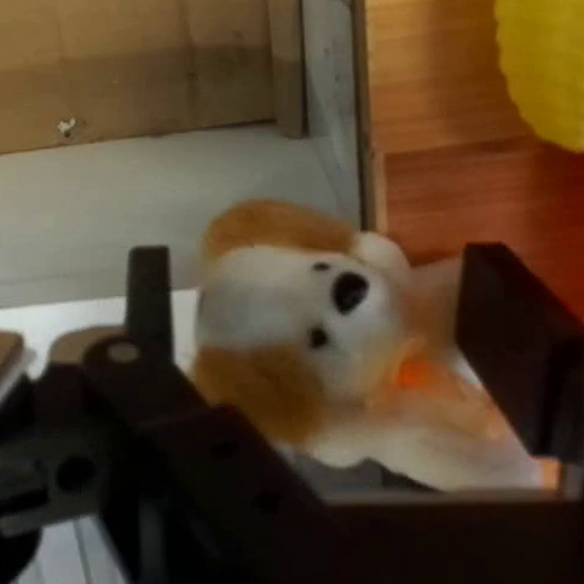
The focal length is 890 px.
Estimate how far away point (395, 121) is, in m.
0.175
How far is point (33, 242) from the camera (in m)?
0.230
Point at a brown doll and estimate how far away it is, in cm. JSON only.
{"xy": [347, 357], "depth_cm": 16.5}
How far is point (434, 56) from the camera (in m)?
0.169
